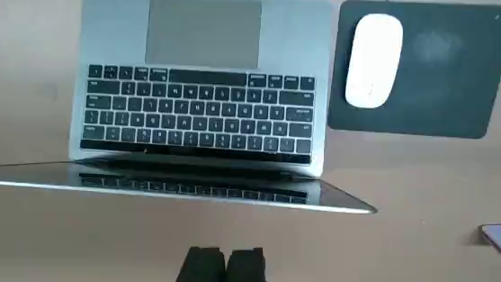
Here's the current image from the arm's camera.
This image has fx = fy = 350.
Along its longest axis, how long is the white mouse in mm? I'd guess 111 mm.
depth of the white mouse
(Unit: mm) 414 mm from the camera.
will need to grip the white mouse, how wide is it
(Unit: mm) My estimate is 58 mm.
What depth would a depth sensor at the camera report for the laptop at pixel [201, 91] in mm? I'd say 412 mm.
